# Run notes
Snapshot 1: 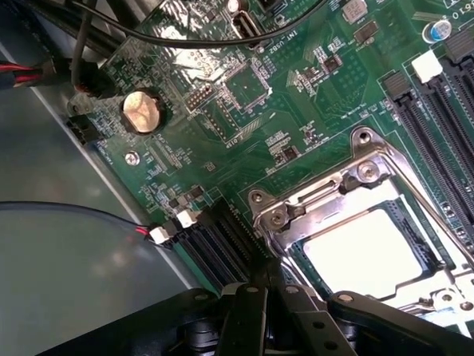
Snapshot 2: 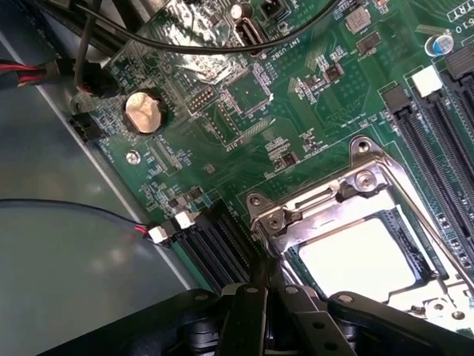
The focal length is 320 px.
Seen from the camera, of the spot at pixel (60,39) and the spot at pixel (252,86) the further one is the spot at pixel (60,39).
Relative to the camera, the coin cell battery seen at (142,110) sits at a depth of 153 millimeters.
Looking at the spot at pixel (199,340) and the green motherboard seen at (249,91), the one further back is the green motherboard seen at (249,91).
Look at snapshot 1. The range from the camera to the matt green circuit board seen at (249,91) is 139 millimeters.
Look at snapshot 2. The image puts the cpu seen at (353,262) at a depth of 145 millimeters.
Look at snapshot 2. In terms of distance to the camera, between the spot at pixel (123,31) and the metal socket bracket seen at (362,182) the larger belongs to the metal socket bracket seen at (362,182).
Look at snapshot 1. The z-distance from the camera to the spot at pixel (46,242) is 131 millimeters.
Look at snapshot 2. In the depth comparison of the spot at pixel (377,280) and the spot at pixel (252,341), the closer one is the spot at pixel (252,341).
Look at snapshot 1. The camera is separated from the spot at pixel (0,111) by 142 millimeters.
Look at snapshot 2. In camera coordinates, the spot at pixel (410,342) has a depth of 81 millimeters.
